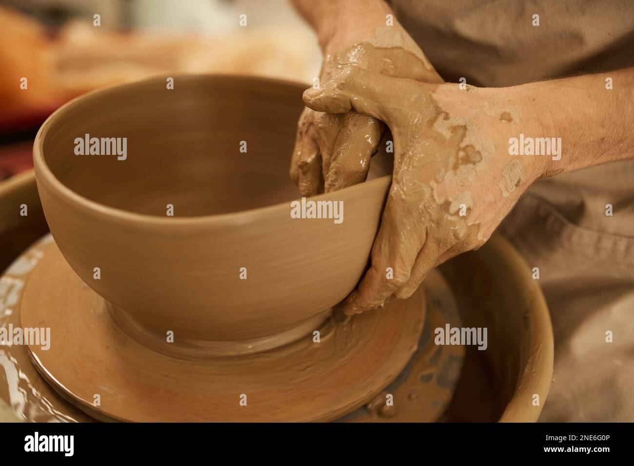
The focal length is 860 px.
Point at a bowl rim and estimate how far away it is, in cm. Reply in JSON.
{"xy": [157, 219], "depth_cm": 56.7}
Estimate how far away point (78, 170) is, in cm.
74.5
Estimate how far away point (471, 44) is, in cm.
78.8
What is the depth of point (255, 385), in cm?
66.1
